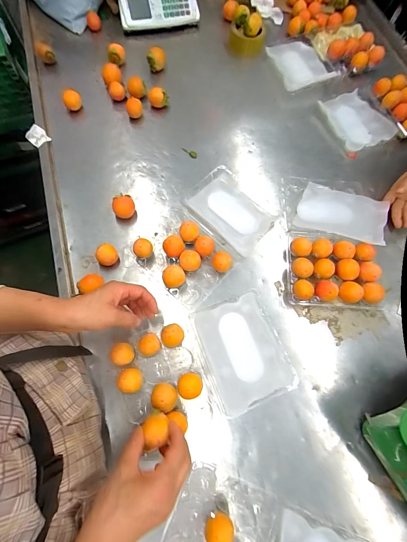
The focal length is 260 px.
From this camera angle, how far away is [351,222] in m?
0.58

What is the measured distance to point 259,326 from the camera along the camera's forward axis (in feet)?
1.69

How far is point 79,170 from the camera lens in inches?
24.30

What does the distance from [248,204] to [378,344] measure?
39.4 cm

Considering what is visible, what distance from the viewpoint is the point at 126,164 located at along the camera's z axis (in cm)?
62.2

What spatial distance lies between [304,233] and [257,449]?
0.43 meters

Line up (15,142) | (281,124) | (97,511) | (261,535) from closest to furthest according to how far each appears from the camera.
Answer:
(97,511)
(261,535)
(281,124)
(15,142)

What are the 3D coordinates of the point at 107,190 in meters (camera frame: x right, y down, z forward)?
(-0.219, -0.183, 0.601)

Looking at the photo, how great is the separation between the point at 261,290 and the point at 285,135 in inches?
16.44

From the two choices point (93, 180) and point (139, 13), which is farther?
point (139, 13)

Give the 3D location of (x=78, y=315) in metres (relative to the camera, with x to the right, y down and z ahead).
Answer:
(-0.167, 0.059, 0.354)

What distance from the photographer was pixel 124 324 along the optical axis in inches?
15.32

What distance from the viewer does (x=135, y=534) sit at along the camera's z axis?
28.5 centimetres

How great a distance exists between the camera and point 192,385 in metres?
0.44

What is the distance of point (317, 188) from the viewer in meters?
0.63

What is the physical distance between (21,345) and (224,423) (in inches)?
13.45

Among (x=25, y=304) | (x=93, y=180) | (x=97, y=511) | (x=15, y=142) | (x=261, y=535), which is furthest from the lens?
(x=15, y=142)

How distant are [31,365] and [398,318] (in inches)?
25.92

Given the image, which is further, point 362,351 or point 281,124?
point 281,124

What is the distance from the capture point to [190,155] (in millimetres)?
644

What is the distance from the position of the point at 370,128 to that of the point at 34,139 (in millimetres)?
836

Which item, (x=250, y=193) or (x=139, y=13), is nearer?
(x=250, y=193)

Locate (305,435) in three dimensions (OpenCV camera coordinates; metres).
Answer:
(0.180, 0.291, 0.467)
